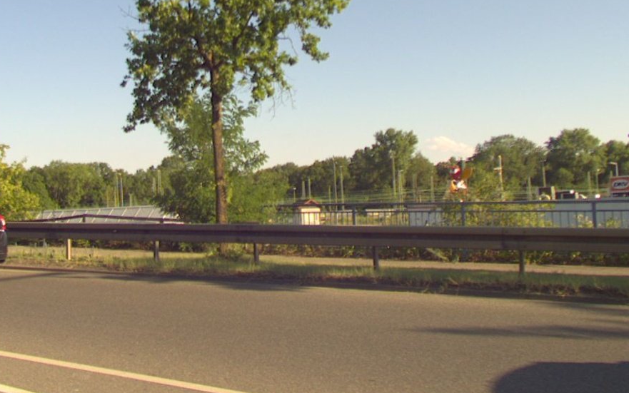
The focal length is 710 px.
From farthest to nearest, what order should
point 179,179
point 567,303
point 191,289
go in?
point 179,179
point 191,289
point 567,303

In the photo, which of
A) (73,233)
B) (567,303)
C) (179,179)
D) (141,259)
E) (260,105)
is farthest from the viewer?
(179,179)

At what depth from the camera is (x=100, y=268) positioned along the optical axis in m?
12.1

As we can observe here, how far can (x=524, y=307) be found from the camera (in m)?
8.92

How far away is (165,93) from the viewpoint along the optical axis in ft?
48.5

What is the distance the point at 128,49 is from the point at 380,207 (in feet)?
19.5

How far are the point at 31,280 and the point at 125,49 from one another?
4.47m

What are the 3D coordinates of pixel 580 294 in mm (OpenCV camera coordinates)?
(3116, 1142, 9296)

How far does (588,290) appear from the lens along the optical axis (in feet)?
30.7

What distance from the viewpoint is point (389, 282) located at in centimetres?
1022

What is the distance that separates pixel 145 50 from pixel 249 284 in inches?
189

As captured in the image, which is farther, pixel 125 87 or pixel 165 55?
pixel 125 87

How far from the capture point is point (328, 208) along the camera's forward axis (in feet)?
50.6

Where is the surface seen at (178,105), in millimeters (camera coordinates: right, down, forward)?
(-2773, -1821, 14309)

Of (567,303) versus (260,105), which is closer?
(567,303)

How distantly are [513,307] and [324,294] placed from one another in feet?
7.75

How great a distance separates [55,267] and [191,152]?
8.06 m

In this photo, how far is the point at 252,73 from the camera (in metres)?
12.9

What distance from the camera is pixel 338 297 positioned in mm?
9597

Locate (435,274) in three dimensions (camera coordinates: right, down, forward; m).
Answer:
(1.83, 1.18, 11.61)

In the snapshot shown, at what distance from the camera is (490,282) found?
9.85 m

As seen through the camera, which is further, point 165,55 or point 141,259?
point 141,259

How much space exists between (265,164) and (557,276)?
24.7 ft
